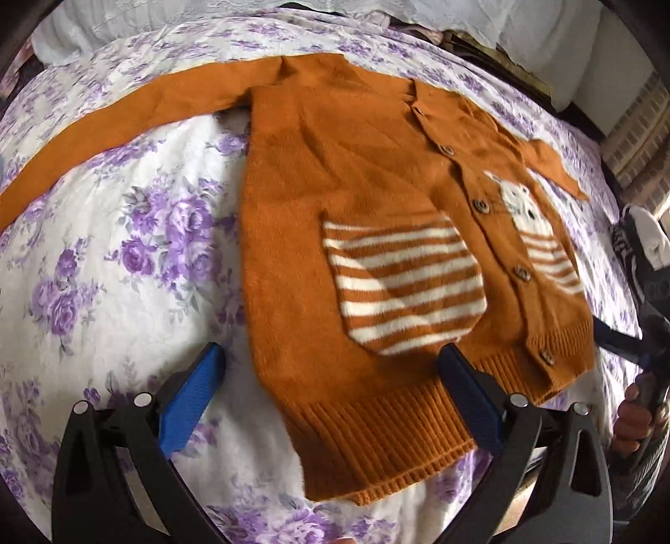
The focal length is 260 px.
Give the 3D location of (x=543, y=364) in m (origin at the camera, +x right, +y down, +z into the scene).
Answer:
(0.117, 0.049, 0.100)

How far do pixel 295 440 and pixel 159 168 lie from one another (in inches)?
6.49

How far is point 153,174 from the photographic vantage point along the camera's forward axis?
0.12 metres

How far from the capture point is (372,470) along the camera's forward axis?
0.241 ft

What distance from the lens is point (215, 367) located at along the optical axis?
9.3 cm

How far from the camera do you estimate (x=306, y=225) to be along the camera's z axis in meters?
0.13

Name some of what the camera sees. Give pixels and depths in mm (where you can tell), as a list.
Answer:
- cardigan [356, 218]: 140 mm
- bedspread [105, 272]

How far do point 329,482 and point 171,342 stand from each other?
0.09 metres

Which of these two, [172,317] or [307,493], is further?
[172,317]

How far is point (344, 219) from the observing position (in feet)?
0.45

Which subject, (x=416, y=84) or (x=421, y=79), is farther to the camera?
(x=421, y=79)

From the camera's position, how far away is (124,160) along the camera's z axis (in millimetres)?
118

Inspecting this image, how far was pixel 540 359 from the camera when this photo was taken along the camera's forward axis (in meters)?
0.10

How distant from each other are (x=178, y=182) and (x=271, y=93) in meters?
0.11

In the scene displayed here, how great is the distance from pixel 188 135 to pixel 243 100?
0.06 meters

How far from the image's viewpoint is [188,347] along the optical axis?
96 millimetres

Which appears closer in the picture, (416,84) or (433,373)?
(433,373)

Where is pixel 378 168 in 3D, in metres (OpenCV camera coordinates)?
(0.032, -0.072, 0.162)
